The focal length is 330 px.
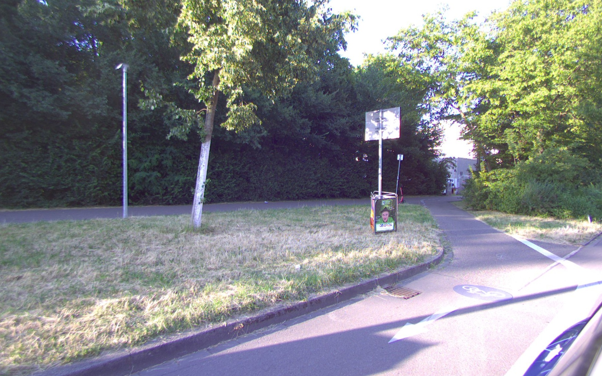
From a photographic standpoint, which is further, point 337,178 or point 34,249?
point 337,178

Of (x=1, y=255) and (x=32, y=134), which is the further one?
(x=32, y=134)

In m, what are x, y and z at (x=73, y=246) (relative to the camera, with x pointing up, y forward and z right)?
(-0.98, 5.64, -3.98)

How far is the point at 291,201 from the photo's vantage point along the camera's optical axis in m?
19.6

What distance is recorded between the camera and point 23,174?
1183 centimetres

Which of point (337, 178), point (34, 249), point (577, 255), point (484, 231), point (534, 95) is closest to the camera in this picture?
point (34, 249)

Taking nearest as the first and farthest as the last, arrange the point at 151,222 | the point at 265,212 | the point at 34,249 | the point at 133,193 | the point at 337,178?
1. the point at 34,249
2. the point at 151,222
3. the point at 265,212
4. the point at 133,193
5. the point at 337,178

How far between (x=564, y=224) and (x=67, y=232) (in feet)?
46.2

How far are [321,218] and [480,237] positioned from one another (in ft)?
14.9

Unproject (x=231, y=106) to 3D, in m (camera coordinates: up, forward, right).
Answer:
(1.40, 5.83, -1.25)

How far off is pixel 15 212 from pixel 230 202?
29.0ft

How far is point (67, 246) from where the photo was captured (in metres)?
5.58

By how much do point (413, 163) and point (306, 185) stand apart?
13795 millimetres

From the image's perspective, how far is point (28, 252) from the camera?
5.07 metres

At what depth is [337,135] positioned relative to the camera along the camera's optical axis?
21153mm

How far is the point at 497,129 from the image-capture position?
18971 mm

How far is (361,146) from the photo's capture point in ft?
78.7

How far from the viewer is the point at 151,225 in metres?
8.16

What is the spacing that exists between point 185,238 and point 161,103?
2.99 metres

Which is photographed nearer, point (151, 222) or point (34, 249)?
point (34, 249)

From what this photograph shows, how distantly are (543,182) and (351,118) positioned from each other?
10.5m

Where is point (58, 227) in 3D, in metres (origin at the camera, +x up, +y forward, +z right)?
(-0.82, 6.96, -5.24)

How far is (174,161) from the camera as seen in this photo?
1563 centimetres
